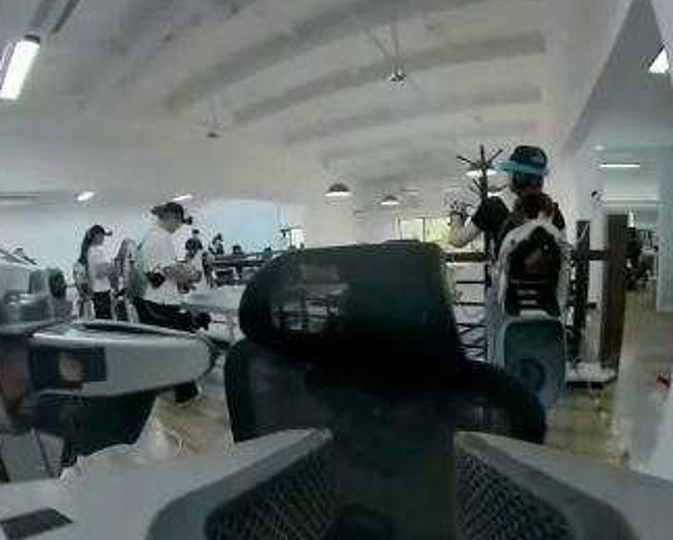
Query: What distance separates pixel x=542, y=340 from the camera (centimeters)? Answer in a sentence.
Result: Along the camera's viewing axis, pixel x=542, y=340 is 113.5 centimetres out.
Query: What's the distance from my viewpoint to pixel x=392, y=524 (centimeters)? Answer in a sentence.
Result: In this image, the depth of pixel x=392, y=524 is roughly 38.2 centimetres.
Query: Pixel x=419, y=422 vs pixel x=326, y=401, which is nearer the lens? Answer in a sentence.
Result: In the comparison between pixel x=419, y=422 and pixel x=326, y=401, the closer to the camera is pixel x=419, y=422.
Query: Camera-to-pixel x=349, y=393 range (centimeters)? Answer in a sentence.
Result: Pixel x=349, y=393 is at a depth of 44.8 centimetres.
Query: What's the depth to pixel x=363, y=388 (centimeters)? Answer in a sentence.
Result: From where the picture was taken, pixel x=363, y=388 is about 43.7 centimetres away.
